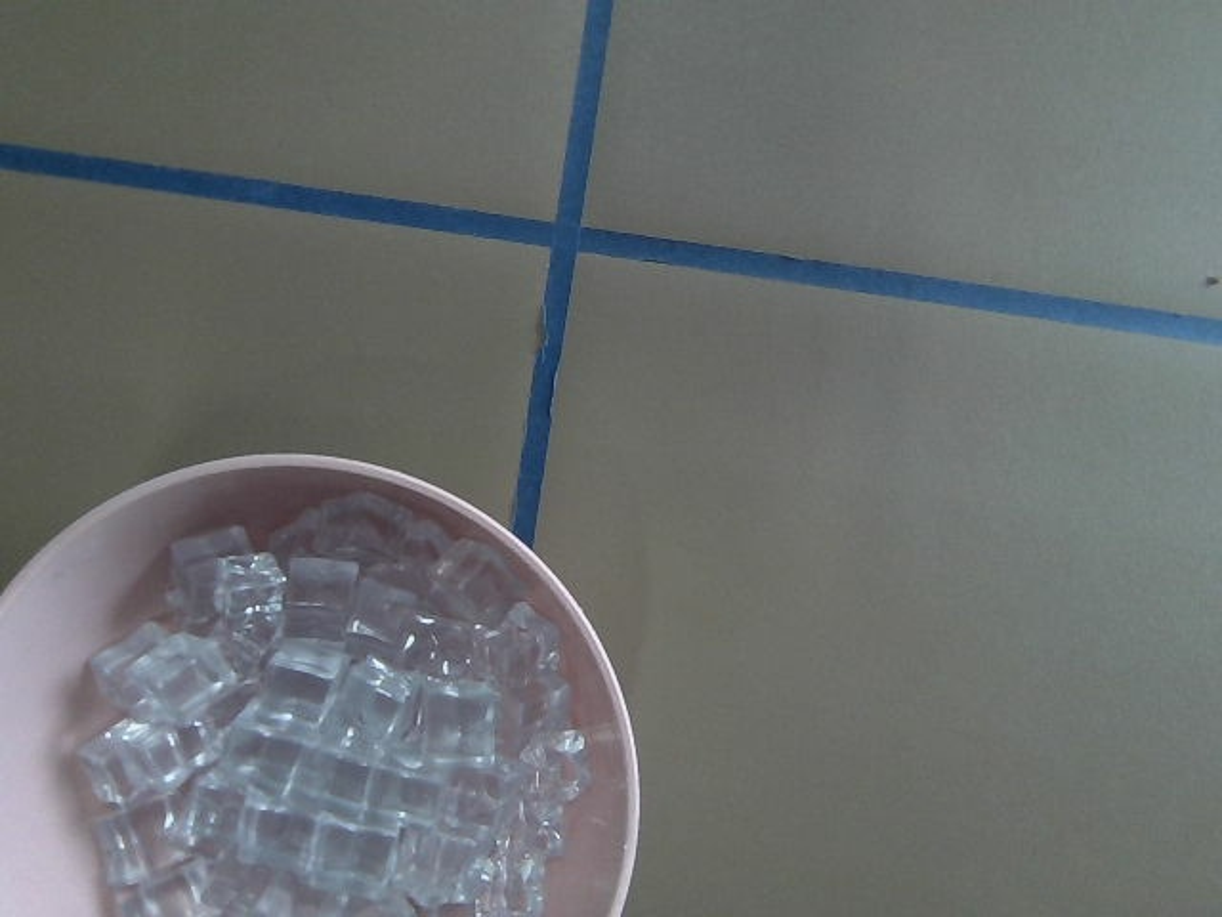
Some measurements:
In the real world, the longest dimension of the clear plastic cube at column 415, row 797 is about 2.5 cm.
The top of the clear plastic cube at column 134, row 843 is 5.4 cm above the table.
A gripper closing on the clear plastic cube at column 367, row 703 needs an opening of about 2.1 cm.
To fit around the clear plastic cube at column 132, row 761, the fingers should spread 2.6 cm.
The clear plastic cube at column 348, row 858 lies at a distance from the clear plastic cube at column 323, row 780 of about 2.8 cm.
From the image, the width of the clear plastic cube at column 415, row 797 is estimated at 1.7 cm.
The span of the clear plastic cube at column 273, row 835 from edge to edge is 2.5 cm.
